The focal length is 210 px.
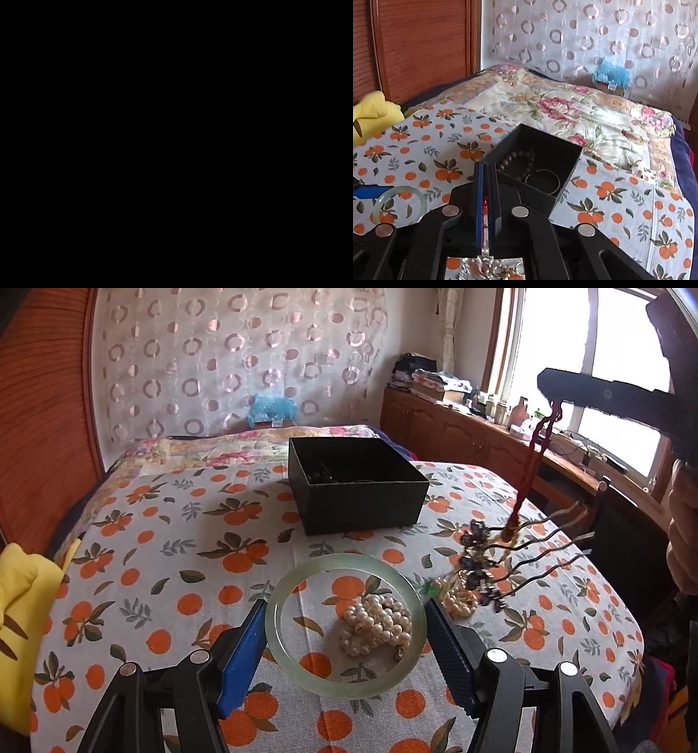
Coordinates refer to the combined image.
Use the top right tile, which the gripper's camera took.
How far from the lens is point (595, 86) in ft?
6.013

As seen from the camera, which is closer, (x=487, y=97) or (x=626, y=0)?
(x=487, y=97)

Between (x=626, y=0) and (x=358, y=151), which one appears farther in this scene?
(x=626, y=0)

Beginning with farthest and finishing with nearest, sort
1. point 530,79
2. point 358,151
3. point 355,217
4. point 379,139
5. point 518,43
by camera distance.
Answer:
point 518,43, point 530,79, point 379,139, point 358,151, point 355,217

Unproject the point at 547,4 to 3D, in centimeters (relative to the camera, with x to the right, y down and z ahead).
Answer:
(27.9, -131.5, 177.6)

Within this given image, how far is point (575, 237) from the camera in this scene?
7.3 centimetres

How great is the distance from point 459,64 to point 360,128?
89.5cm

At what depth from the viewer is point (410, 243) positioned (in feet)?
0.211

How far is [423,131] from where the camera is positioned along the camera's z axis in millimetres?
440

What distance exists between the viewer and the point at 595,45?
1.851 meters

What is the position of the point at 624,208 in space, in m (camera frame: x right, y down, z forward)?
(0.177, 0.122, 0.329)

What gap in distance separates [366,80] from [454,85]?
1.754 ft

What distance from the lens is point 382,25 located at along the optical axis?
67.8 centimetres

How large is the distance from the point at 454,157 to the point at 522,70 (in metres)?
1.258

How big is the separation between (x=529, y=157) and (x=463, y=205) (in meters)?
0.306

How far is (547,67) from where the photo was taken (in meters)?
2.155

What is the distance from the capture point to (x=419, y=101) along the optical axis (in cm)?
97.5
